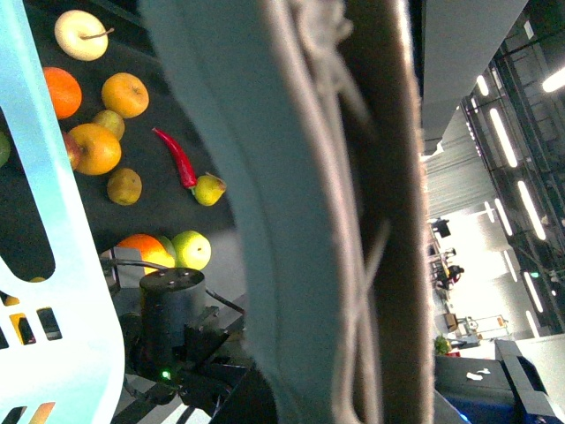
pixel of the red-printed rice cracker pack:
red-printed rice cracker pack not visible
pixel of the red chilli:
177,157
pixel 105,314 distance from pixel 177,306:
89 mm
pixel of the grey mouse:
can't see any grey mouse
